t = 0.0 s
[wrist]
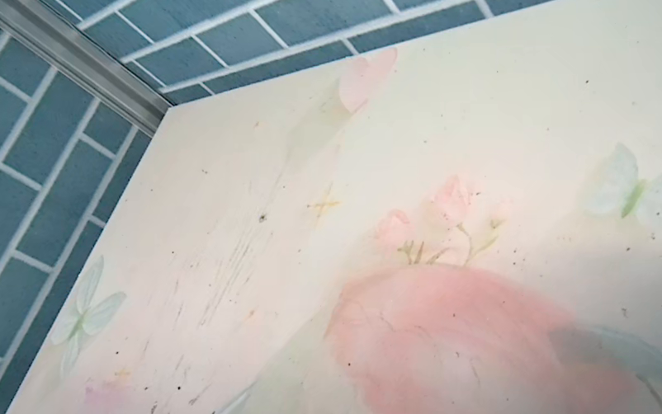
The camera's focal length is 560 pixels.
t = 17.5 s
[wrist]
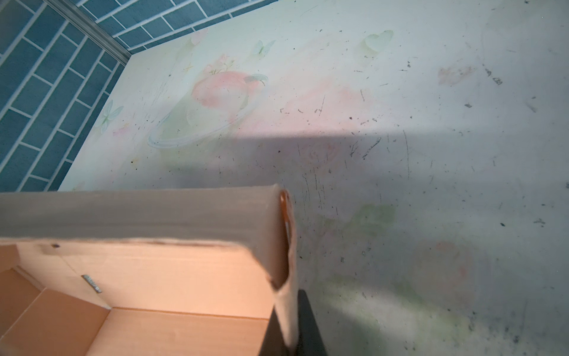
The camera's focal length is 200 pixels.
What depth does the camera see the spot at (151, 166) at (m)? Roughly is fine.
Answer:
0.37 metres
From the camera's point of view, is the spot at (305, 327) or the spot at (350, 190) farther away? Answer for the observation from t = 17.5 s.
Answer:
the spot at (350, 190)
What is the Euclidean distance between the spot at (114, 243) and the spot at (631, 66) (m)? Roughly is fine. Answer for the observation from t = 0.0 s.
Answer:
0.48 metres
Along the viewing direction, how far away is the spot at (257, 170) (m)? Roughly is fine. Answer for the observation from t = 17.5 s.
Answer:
0.27 metres
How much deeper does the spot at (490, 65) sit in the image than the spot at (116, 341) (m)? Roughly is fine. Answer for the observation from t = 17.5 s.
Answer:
0.05 metres
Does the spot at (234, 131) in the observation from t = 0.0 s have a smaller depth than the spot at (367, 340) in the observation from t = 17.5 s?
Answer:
no
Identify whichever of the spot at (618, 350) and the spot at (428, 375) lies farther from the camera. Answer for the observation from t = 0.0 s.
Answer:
the spot at (428, 375)
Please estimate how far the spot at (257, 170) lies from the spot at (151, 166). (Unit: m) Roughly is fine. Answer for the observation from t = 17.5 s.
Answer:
0.24 metres
